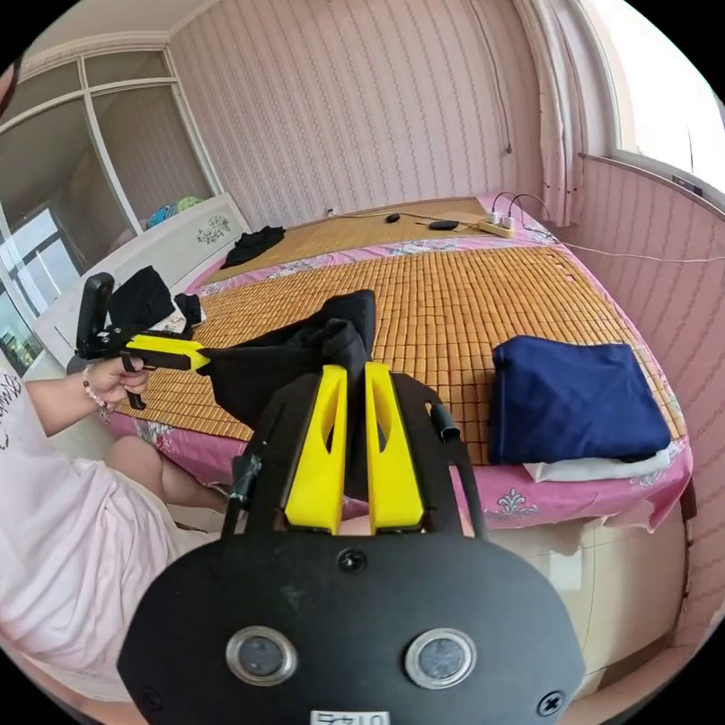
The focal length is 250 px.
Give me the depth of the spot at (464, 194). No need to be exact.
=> 1483 mm
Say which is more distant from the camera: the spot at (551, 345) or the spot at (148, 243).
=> the spot at (148, 243)
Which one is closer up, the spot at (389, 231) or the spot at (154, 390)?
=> the spot at (154, 390)
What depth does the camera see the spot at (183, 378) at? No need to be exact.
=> 693 mm
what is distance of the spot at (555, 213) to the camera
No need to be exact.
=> 1213 mm
